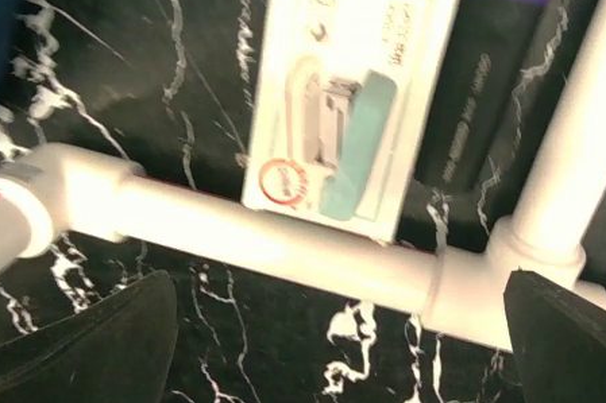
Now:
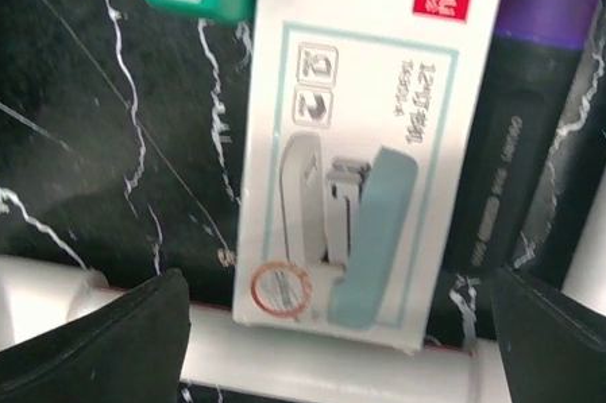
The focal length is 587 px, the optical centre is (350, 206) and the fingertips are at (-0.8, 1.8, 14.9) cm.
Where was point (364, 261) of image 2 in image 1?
[350, 165]
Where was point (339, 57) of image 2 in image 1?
out of view
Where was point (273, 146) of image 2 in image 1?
[283, 64]
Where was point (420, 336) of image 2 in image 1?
[392, 231]
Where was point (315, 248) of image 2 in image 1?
[311, 150]
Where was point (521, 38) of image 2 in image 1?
out of view
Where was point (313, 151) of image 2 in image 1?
[315, 70]
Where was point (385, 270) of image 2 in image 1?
[366, 173]
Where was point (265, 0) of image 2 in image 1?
out of view
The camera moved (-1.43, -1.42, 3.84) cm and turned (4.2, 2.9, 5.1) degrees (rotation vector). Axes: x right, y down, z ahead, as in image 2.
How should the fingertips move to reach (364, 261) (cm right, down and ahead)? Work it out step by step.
In image 1: (350, 165)
Lens distortion: small
Without the rotation = (350, 165) rotated by (-4.2, -2.9, -5.1) degrees = (319, 210)
Shift in y = 210 - 261 = -51 px
Pixels from centre = 210 - 206 = 4 px
Depth = (focal length * move down - pixels from centre * move ahead) / shift = (587 * (-1.42) - 4 * 3.84) / (-51) = (-833.54 - 15.36) / (-51) = -848.9 / (-51) = 16.6 cm
Right of the camera = (x - centre x) * depth / focal length = (364 - 350) * 16.6 / 587 = 0.4 cm
Down from the camera = (y - centre y) * depth / focal length = (261 - 206) * 16.6 / 587 = 1.6 cm
From the fingertips = (right, down, depth) - fingertips = (0.4, 1.6, 16.6) - (-0.8, 1.8, 14.9) = (1.2, -0.2, 1.7) cm
If I closed now, would that point be between the fingertips? maybe
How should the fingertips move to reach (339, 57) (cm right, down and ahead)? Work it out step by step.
In image 1: out of view, so can't triangulate
Depth by eye ≈ 13.8 cm
Right of the camera = (x - centre x) * depth / focal length = (339 - 350) * 13.8 / 587 = -0.3 cm
Down from the camera = (y - centre y) * depth / focal length = (57 - 206) * 13.8 / 587 = -3.5 cm
From the fingertips = (right, down, depth) - fingertips = (-0.3, -3.5, 13.8) - (-0.8, 1.8, 14.9) = (0.5, -5.3, -1.1) cm
If I closed now, would that point be between the fingertips? no
